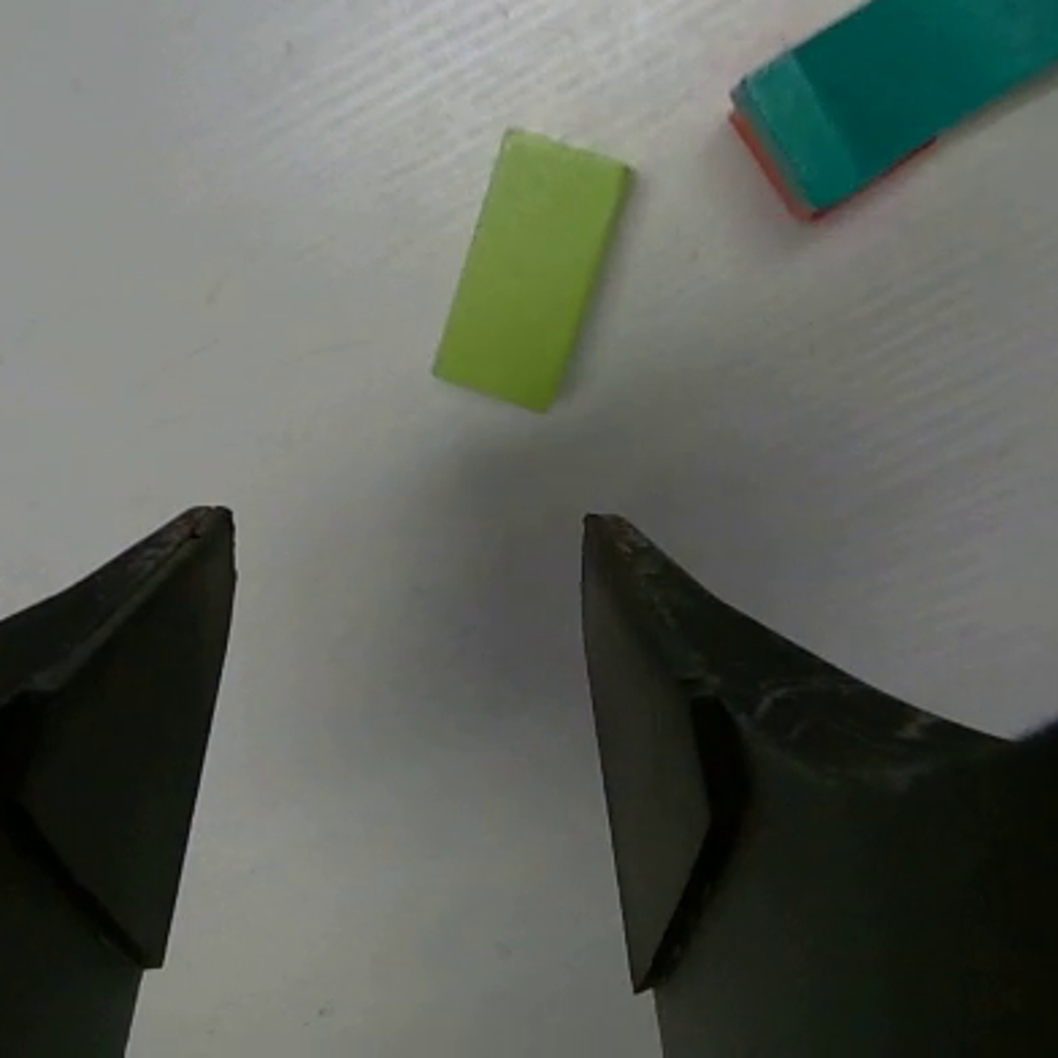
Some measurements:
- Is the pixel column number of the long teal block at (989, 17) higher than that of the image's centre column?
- yes
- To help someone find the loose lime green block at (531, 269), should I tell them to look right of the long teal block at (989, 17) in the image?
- no
